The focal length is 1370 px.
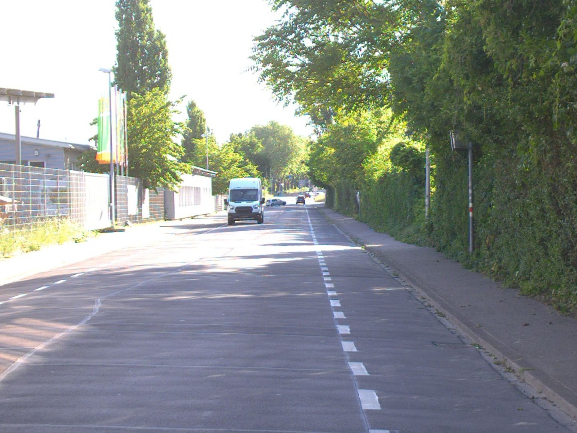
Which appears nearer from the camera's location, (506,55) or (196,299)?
(506,55)

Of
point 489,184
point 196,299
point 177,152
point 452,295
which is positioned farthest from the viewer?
point 177,152

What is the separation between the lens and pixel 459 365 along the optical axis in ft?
40.1

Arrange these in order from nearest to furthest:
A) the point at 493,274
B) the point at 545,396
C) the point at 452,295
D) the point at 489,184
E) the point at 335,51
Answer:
the point at 545,396, the point at 452,295, the point at 493,274, the point at 489,184, the point at 335,51

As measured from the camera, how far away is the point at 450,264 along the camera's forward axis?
88.6 feet

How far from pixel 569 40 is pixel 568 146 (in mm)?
5939

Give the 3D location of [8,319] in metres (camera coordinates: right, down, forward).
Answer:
(-3.39, 1.23, 16.66)

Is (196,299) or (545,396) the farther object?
(196,299)

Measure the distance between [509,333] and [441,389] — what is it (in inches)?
172

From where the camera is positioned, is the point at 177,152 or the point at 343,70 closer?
the point at 343,70

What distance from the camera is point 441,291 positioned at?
21415 mm

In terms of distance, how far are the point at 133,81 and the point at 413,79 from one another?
4489cm

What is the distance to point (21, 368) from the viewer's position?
1146 cm

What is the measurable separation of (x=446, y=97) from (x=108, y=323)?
11458 mm

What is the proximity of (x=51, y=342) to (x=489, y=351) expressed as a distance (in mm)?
4360

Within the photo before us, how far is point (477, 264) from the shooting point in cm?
2655

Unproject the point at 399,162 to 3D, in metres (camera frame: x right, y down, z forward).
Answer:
(4.83, -2.36, 59.93)

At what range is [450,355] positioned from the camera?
516 inches

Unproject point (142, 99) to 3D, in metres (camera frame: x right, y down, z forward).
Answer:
(-7.82, -6.22, 73.73)

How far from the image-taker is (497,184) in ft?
94.0

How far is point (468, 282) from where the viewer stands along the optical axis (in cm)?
2187

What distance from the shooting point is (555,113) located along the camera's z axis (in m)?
17.5

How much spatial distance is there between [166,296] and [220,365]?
769cm
